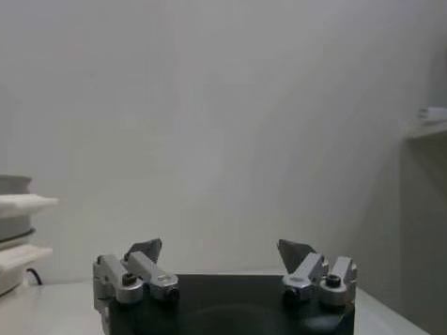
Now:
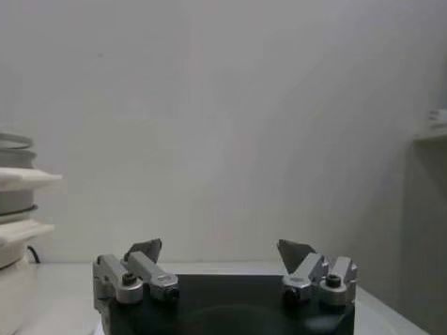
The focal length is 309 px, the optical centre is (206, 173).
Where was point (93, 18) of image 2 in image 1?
[82, 38]
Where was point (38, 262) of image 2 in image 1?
[39, 283]
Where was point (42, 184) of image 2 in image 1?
[38, 208]
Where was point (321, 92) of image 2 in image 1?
[311, 97]
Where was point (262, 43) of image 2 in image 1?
[250, 53]
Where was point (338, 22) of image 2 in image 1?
[323, 28]
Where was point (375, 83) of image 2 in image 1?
[364, 86]
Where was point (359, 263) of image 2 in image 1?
[358, 263]
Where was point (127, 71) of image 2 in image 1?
[118, 88]
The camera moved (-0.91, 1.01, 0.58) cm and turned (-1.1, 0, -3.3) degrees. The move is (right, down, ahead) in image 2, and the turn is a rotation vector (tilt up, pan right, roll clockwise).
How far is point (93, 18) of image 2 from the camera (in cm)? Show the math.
Same point in image 1: (82, 38)
Lens distortion: small
Corrected for the turn = (82, 38) rotated by (1.1, 0, 3.3) degrees = (89, 24)
Parallax in y = 24 - 18 = 6 px, too small to triangulate
Depth by eye ≈ 67.2 cm
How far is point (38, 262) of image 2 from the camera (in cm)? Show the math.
Same point in image 1: (39, 283)
Lens distortion: small
Corrected for the turn = (39, 283) rotated by (1.1, 0, 3.3) degrees = (34, 267)
Parallax in y = 267 - 262 = 5 px, too small to triangulate
Depth by eye ≈ 67.4 cm
